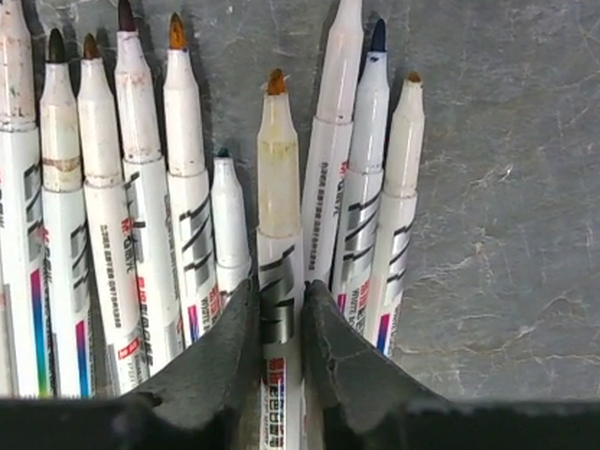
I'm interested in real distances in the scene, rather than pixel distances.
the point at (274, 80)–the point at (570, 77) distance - 8 cm
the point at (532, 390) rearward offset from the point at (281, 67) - 6 cm
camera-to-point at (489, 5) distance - 14 cm
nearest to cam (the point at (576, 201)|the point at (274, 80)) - the point at (274, 80)
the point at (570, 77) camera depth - 15 cm
